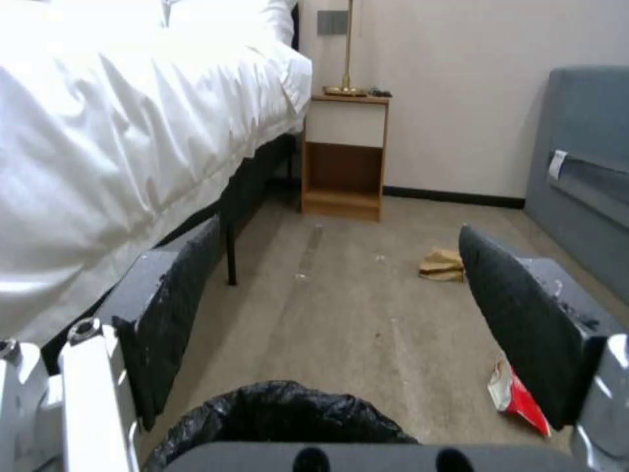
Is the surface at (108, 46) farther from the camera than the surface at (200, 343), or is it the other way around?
The surface at (200, 343).
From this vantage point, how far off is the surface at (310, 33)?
~177 cm.
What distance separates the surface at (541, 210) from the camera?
~158 cm.
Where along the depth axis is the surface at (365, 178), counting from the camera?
~177 cm.
